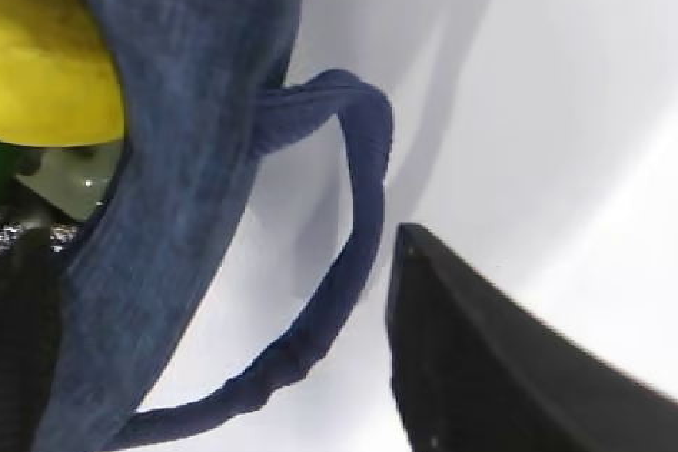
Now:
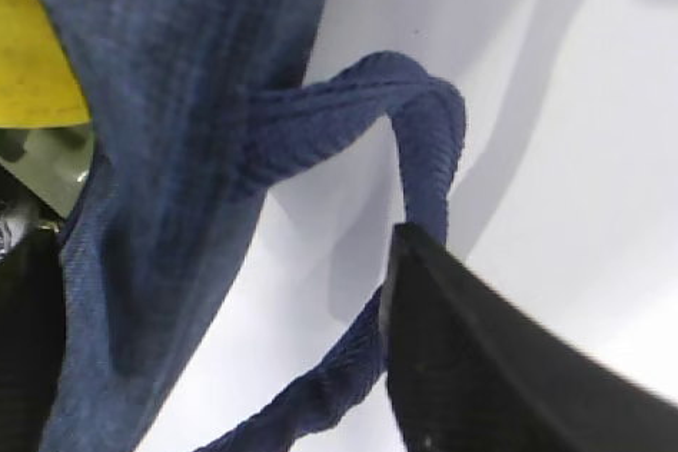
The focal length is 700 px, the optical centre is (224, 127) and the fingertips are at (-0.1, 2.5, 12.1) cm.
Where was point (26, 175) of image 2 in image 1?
[40, 185]
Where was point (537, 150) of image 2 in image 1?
[449, 148]
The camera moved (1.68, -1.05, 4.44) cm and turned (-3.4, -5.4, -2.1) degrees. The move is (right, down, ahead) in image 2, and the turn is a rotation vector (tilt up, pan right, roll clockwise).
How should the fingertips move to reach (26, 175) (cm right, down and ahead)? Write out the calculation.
In image 1: (40, 185)
Lens distortion: small
With the camera's turn undone = (40, 185) rotated by (3.4, 5.4, 2.1) degrees = (108, 137)
Disparity in x = 108 - 26 = 82 px
Pixels from centre = 108 - 224 = -116 px
Depth = (focal length · move right - pixels from centre · move ahead) / disparity = (700 · 1.68 - (-116) · 4.44) / 82 = (1176 - (-515.04)) / 82 = 1691.04 / 82 = 20.6 cm
Right of the camera = (x - centre x) · depth / focal length = (26 - 224) · 20.6 / 700 = -5.8 cm
Down from the camera = (y - centre y) · depth / focal length = (175 - 127) · 20.6 / 700 = 1.4 cm
From the fingertips = (right, down, depth) - fingertips = (-5.8, 1.4, 20.6) - (-0.1, 2.5, 12.1) = (-5.7, -1.1, 8.5) cm
Would the fingertips close on that exact spot? no
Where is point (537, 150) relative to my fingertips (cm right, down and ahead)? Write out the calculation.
In image 1: (449, 148)
Lens distortion: small
With the camera's turn undone = (449, 148) rotated by (3.4, 5.4, 2.1) degrees = (524, 116)
Disparity in y = 116 - 150 = -34 px
Pixels from centre = 116 - 127 = -11 px
Depth = (focal length · move down - pixels from centre · move ahead) / disparity = (700 · (-1.05) - (-11) · 4.44) / (-34) = (-735 - (-48.84)) / (-34) = -686.16 / (-34) = 20.2 cm
Right of the camera = (x - centre x) · depth / focal length = (537 - 224) · 20.2 / 700 = 9.0 cm
Down from the camera = (y - centre y) · depth / focal length = (150 - 127) · 20.2 / 700 = 0.7 cm
From the fingertips = (right, down, depth) - fingertips = (9.0, 0.7, 20.2) - (-0.1, 2.5, 12.1) = (9.1, -1.8, 8.1) cm
Would the fingertips close on that exact spot? no
